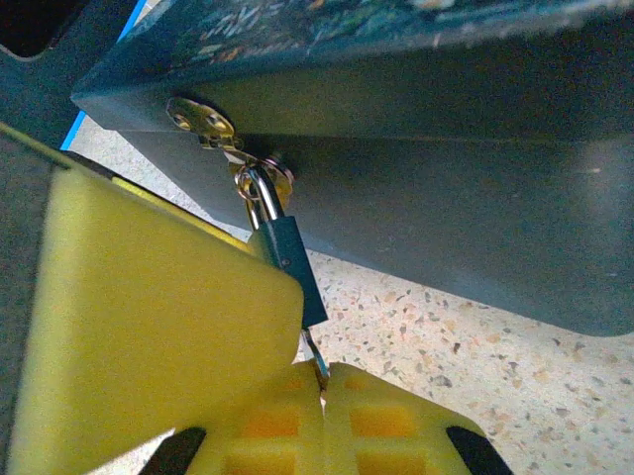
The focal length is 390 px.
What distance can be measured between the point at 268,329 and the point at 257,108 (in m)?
0.045

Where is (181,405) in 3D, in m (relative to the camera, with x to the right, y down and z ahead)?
(-0.017, 0.020, 0.048)

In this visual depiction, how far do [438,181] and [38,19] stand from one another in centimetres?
10.5

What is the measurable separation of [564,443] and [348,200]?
0.088 meters

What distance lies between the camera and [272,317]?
0.063 meters

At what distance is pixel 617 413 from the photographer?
0.326ft

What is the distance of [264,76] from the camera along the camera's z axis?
68 mm

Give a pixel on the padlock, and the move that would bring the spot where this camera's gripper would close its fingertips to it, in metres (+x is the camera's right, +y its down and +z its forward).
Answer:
(289, 262), offset (-0.008, -0.030, -0.009)

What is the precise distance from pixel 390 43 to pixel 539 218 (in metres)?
0.040

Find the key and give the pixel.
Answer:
[314, 354]

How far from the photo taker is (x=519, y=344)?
0.118 metres

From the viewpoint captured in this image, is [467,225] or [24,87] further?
[24,87]

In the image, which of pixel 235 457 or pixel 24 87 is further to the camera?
pixel 24 87

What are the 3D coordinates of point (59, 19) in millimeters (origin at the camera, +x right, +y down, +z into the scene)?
(-68, -58, 100)

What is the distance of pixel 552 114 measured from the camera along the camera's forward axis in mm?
46

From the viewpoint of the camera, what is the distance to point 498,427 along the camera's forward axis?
0.114m

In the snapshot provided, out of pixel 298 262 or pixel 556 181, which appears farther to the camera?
pixel 298 262

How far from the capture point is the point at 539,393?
0.111 meters

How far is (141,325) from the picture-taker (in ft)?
0.144
